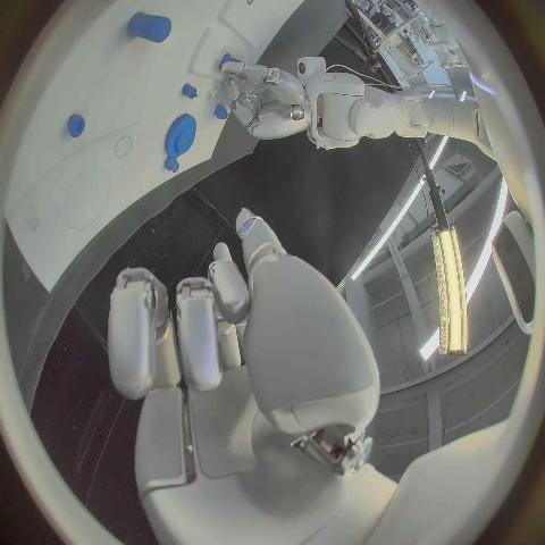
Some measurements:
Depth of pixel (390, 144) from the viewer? 772 millimetres
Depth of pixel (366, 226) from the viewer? 1084 millimetres
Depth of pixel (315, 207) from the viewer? 1017 millimetres
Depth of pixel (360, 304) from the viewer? 2158 millimetres
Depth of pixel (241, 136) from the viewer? 432 millimetres
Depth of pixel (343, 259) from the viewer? 1221 millimetres
